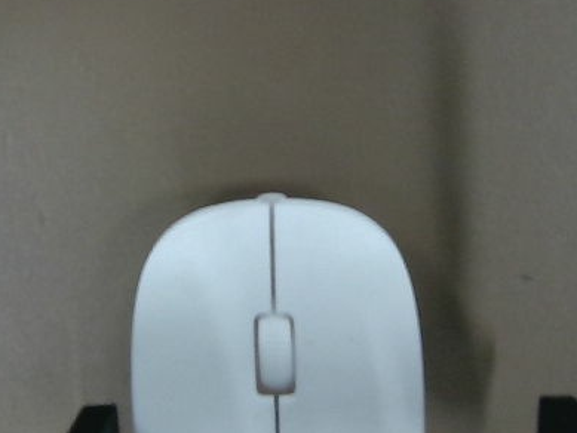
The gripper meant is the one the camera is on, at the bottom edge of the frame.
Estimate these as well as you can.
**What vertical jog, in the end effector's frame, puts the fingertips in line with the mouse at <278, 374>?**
20 mm up in the tool frame.

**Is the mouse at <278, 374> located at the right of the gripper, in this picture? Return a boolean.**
False

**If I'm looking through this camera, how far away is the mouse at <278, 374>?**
Depth: 134 mm.

